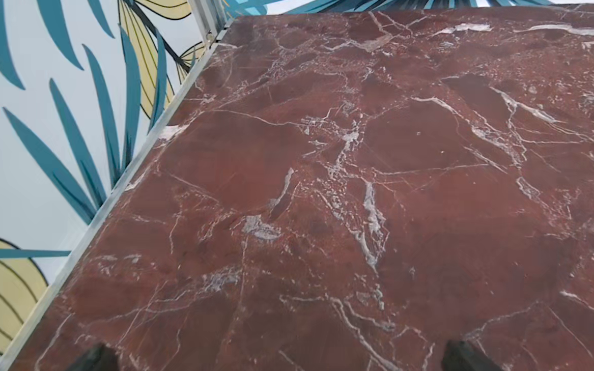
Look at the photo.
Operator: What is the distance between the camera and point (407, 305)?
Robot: Roughly 21.6 centimeters from the viewpoint.
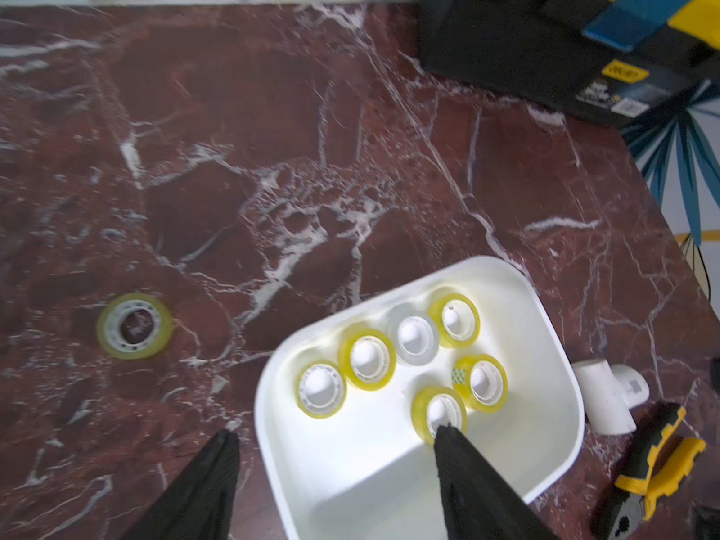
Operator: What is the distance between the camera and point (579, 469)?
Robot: Roughly 32.5 centimeters from the viewpoint.
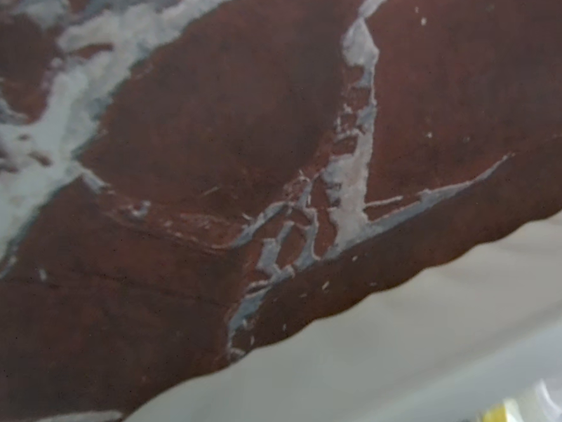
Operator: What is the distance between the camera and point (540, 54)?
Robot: Roughly 11.4 centimeters from the viewpoint.
